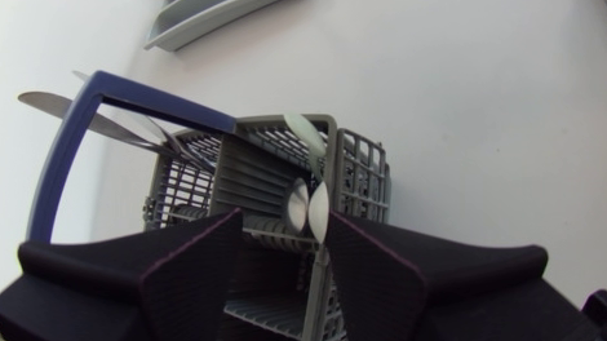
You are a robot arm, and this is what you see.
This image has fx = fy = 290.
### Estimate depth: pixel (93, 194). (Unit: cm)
It's 54.1cm away.

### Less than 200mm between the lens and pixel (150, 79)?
Nope

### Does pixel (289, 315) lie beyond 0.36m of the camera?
Nope

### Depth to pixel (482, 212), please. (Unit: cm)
That's 18.8cm.

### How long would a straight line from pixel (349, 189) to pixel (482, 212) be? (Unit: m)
Around 0.123m.

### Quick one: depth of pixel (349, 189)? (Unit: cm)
It's roughly 14.2cm from the lens.

